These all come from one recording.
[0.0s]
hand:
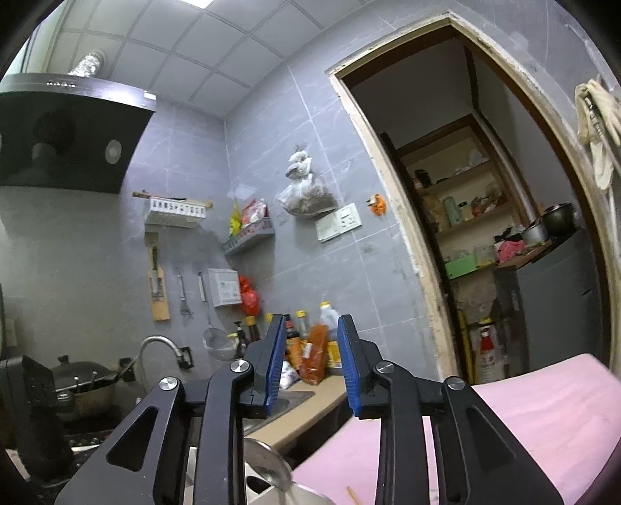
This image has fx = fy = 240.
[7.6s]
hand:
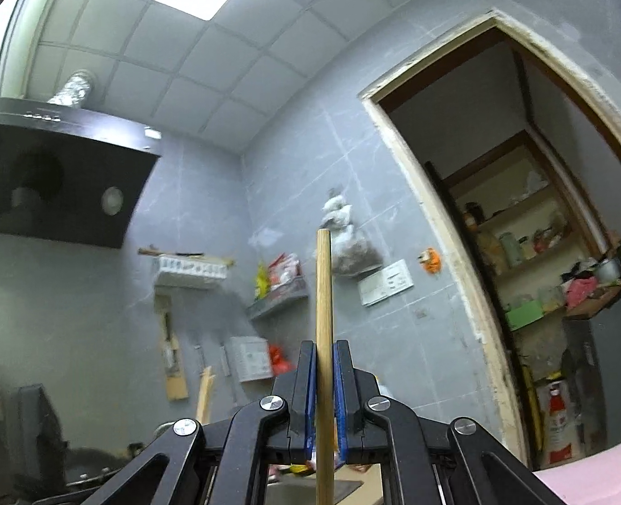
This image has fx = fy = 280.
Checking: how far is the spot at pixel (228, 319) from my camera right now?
Around 1006 millimetres
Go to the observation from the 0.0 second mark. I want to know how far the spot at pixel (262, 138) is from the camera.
Around 1108 millimetres
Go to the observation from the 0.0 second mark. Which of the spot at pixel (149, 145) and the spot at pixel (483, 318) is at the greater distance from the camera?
The spot at pixel (483, 318)
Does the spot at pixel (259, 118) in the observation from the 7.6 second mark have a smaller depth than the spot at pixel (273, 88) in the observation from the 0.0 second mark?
No
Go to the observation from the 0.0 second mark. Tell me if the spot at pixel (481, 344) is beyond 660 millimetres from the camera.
Yes
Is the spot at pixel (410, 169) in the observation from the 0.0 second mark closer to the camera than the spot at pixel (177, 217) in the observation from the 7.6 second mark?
No
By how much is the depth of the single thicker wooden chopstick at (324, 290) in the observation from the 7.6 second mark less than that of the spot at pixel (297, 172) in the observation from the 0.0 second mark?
724 millimetres
